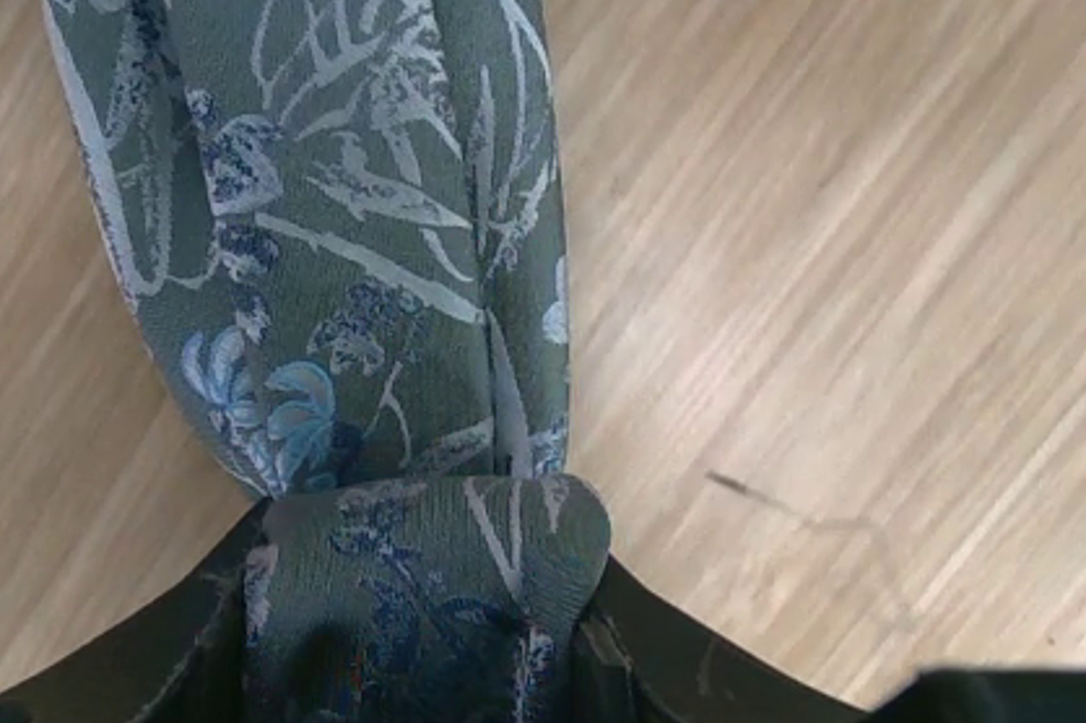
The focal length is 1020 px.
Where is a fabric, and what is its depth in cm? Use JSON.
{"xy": [292, 14], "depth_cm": 11.6}
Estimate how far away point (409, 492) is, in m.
0.11
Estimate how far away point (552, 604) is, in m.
0.10
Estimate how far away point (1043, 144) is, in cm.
14.3
